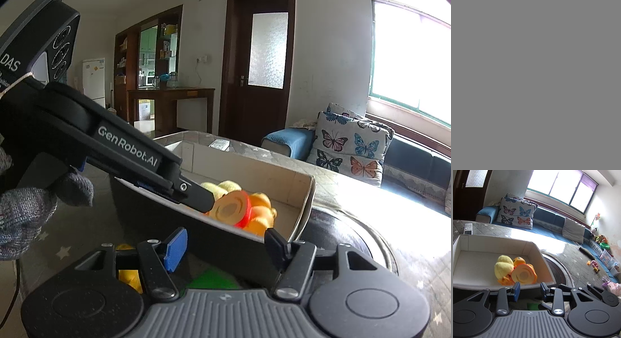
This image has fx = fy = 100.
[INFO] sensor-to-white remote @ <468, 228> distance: 37.2 cm
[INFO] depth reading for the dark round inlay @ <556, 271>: 39.9 cm
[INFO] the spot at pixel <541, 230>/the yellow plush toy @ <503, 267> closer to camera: the yellow plush toy @ <503, 267>
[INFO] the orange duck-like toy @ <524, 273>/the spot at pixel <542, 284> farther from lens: the orange duck-like toy @ <524, 273>
